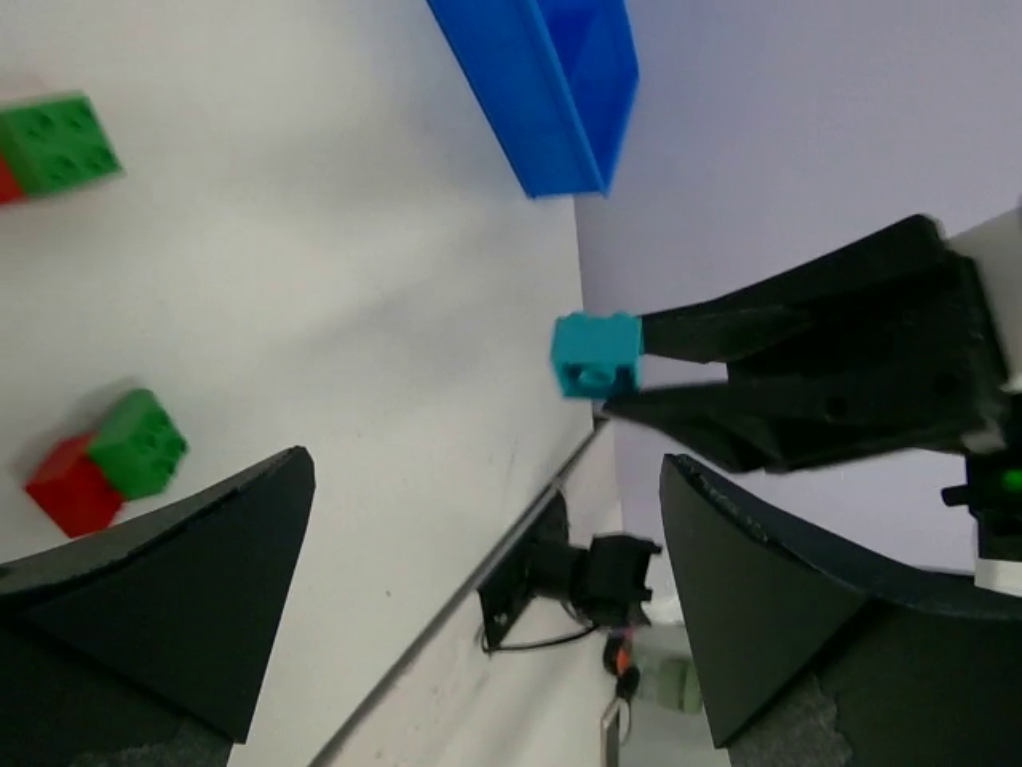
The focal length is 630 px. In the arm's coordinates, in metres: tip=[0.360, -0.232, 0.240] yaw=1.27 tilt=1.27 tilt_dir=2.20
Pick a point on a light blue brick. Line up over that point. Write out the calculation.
Light blue brick: at (598, 350)
Spot straight below the gripper: (7, 423)
Error right in the picture ≈ 0.083 m
Error up in the picture ≈ 0.031 m
Picture right, in the arm's axes = (cos(yaw), sin(yaw)) = (cos(1.27), sin(1.27)) = (0.296, 0.955)
Picture up, in the arm's axes = (-sin(yaw), cos(yaw)) = (-0.955, 0.296)
Move = error right × picture right + error up × picture up = 0.083 × (0.296, 0.955) + 0.031 × (-0.955, 0.296) = (-0.005, 0.088) m
Target = tip + move = (0.360, -0.232) + (-0.005, 0.088) = (0.355, -0.144) m
Length of the move = √((-0.005)² + 0.088²) = 0.088 m
Lined up before the move (within 0.02 m)? 0.088 ≥ 0.02, so no
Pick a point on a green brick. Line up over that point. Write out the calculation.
Green brick: at (136, 448)
Spot straight below the gripper: (7, 423)
Error right in the picture ≈ 0.033 m
Error up in the picture ≈ -0.011 m
Picture right, in the arm's axes = (cos(yaw), sin(yaw)) = (cos(1.27), sin(1.27)) = (0.296, 0.955)
Picture up, in the arm's axes = (-sin(yaw), cos(yaw)) = (-0.955, 0.296)
Move = error right × picture right + error up × picture up = 0.033 × (0.296, 0.955) + (-0.011) × (-0.955, 0.296) = (0.020, 0.028) m
Target = tip + move = (0.360, -0.232) + (0.020, 0.028) = (0.380, -0.204) m
Length of the move = √(0.020² + 0.028²) = 0.034 m
Lined up before the move (within 0.02 m)? 0.034 ≥ 0.02, so no
